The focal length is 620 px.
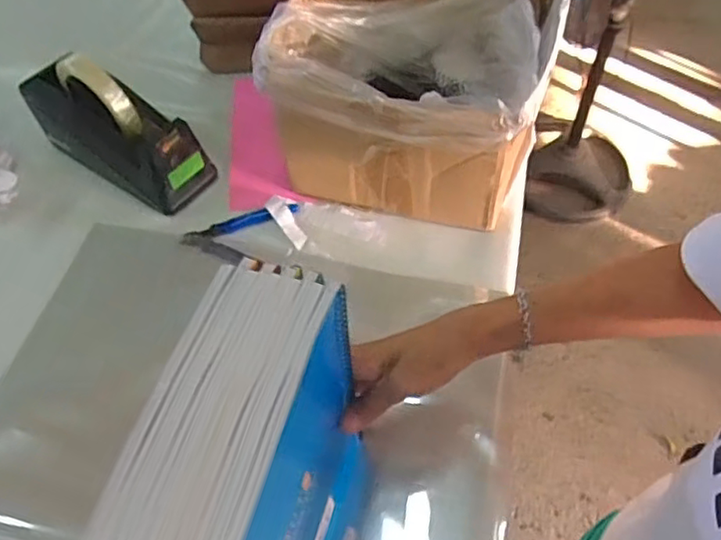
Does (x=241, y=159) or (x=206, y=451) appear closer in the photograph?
(x=206, y=451)

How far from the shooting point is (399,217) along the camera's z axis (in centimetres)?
66.1

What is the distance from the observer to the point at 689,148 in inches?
66.59

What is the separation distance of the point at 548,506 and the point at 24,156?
1.090 metres

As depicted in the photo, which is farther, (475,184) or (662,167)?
(662,167)

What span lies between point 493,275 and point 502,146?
147mm

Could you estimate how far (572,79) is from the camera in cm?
181.4

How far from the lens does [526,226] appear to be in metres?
1.529

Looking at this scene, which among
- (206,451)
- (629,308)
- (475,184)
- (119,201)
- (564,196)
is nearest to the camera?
(206,451)

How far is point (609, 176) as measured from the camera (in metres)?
1.630

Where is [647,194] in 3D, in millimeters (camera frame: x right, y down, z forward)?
(778, -203, 1625)

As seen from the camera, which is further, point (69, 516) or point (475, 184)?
point (475, 184)

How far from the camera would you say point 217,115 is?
2.449ft

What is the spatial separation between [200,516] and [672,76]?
1.984 m

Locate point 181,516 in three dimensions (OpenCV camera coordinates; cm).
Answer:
(-8.1, 11.2, 29.7)

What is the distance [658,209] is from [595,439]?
2.180 ft

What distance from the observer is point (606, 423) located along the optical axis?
131.3 cm

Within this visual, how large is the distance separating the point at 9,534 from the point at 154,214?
314 millimetres

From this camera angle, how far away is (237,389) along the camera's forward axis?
328 millimetres

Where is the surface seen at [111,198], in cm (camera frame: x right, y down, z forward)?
(-26.7, -7.8, 69.4)

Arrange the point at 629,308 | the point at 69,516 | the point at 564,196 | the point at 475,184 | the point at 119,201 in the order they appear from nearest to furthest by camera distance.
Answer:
the point at 629,308, the point at 69,516, the point at 475,184, the point at 119,201, the point at 564,196

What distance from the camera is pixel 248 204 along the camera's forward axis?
68.3 centimetres

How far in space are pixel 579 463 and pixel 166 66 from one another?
107.7 centimetres
